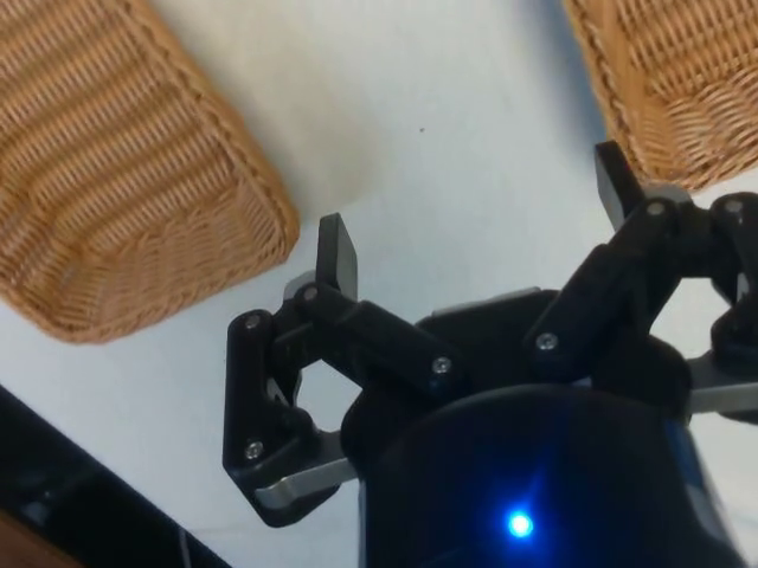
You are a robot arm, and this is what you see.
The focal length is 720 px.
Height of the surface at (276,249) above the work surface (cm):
6.6
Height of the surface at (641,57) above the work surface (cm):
1.5
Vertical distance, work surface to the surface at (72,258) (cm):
2.1
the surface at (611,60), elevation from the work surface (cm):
6.0
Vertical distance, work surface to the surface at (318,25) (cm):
0.0
